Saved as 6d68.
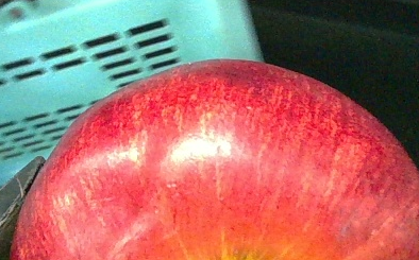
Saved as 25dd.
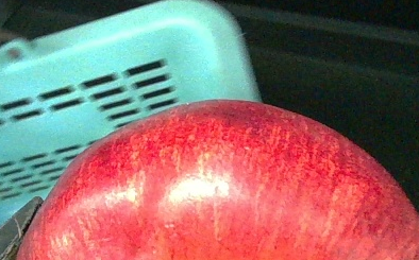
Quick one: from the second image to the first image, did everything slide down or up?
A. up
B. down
A. up
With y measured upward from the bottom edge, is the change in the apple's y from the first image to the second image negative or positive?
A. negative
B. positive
A. negative
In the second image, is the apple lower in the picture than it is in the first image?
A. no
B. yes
B. yes
